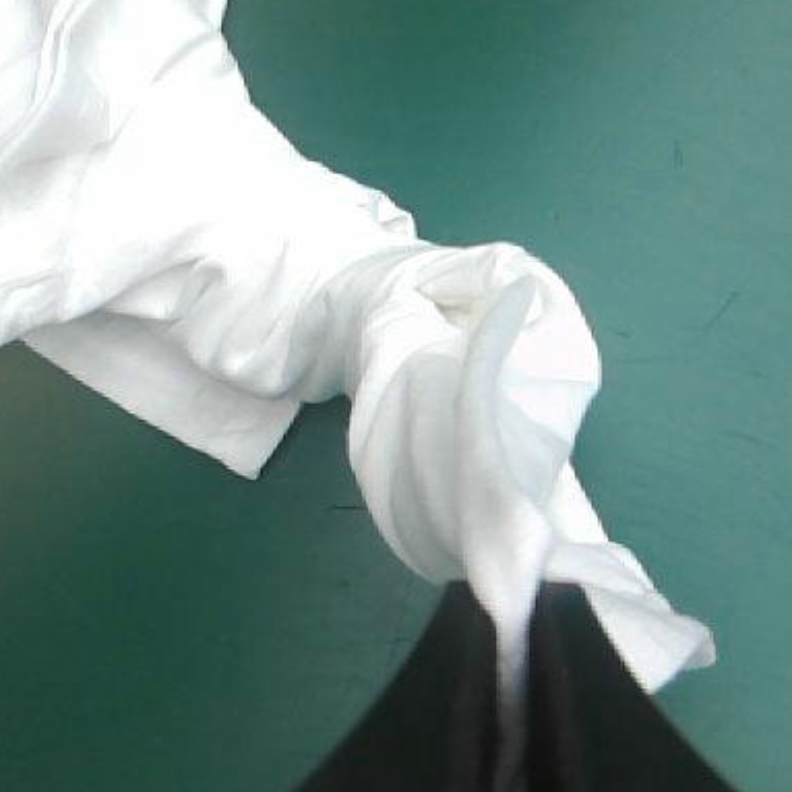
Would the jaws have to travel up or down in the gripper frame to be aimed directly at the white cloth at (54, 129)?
Up
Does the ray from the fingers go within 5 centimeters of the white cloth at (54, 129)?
No
